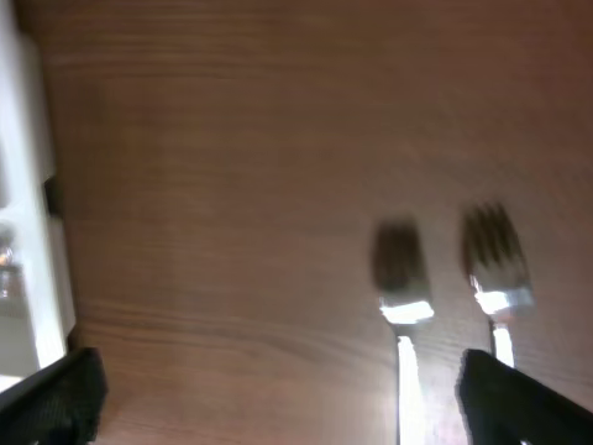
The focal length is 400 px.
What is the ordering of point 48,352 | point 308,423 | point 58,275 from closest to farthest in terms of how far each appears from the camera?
point 48,352, point 58,275, point 308,423

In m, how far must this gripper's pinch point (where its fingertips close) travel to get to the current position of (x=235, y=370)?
0.19

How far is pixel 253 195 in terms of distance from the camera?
0.774ft

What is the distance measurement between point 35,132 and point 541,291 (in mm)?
313

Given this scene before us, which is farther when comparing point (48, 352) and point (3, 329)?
point (3, 329)

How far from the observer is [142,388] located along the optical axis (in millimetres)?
280

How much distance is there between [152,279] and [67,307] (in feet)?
0.20

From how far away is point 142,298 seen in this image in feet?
0.86

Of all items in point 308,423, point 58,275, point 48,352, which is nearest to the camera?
point 48,352

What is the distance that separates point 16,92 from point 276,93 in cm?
12.9

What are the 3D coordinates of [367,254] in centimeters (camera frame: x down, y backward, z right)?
(1.8, -23.7, 4.1)

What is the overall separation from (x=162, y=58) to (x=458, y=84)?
161 mm

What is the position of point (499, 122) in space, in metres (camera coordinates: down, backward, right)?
(-0.052, -0.212, 0.105)

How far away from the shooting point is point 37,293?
21.0 centimetres

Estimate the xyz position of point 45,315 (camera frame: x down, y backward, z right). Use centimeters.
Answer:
(5.2, -21.4, -13.9)

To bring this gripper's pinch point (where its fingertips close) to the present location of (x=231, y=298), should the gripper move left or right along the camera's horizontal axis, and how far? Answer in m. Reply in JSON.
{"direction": "left", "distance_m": 0.037}

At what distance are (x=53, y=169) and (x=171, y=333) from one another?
12.9 cm

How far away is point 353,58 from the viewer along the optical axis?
212 mm

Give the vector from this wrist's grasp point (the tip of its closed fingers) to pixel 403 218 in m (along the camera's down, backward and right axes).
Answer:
(-0.037, -0.135, 0.065)

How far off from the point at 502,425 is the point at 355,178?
16.1 centimetres

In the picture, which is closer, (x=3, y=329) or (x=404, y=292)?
(x=404, y=292)

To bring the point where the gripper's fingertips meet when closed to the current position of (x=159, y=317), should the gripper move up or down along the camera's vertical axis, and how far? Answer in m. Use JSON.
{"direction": "down", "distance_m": 0.029}

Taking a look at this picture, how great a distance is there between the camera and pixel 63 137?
23.9cm

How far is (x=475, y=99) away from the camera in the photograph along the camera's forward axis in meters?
0.21

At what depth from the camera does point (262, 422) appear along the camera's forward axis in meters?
0.28

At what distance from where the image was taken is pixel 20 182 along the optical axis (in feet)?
0.64

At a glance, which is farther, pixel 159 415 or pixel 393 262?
pixel 159 415
